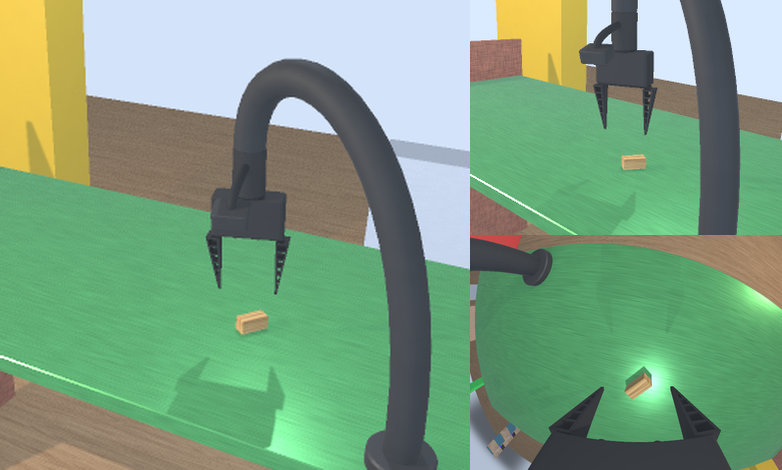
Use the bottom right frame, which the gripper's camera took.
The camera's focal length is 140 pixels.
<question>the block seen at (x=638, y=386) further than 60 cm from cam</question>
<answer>No.</answer>
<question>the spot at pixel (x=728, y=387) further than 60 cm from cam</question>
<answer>No.</answer>
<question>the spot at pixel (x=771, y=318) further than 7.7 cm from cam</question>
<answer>Yes.</answer>
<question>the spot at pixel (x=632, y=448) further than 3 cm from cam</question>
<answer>Yes.</answer>
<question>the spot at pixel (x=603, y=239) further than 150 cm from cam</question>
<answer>No.</answer>
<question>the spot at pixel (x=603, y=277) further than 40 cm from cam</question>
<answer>No.</answer>
